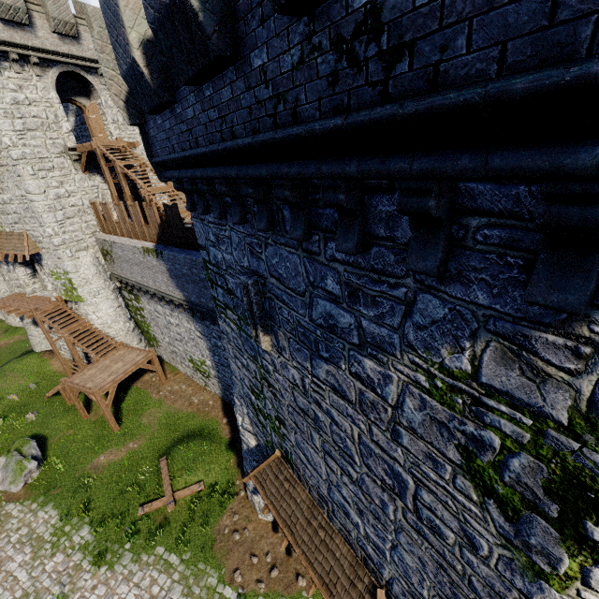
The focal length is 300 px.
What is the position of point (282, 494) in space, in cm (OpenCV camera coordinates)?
(-52, 584, 897)

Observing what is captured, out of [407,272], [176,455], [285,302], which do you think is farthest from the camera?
[176,455]

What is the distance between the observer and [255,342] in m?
7.28

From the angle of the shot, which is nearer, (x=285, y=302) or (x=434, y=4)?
(x=434, y=4)

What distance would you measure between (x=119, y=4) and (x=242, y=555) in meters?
16.6

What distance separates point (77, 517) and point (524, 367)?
19.2 metres

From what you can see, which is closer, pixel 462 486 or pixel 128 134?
pixel 462 486

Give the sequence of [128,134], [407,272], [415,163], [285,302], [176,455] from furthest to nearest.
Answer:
[128,134]
[176,455]
[285,302]
[407,272]
[415,163]

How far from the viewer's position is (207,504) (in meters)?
14.0

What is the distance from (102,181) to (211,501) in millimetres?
21252

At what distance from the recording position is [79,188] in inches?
771

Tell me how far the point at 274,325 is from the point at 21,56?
22503mm

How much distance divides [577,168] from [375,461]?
4.79 meters

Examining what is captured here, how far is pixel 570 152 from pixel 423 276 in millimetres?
1545

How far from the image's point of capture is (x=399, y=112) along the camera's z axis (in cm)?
204

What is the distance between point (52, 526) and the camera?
45.2 ft

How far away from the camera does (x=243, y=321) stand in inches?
316

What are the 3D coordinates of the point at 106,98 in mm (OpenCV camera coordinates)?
(-13279, -13794, 20578)

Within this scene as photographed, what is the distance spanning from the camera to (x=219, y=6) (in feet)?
10.2

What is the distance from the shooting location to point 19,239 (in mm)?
19812

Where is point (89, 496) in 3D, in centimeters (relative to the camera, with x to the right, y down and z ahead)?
(-1042, 977, 1486)

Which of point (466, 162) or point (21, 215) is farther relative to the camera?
point (21, 215)

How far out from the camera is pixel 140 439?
693 inches
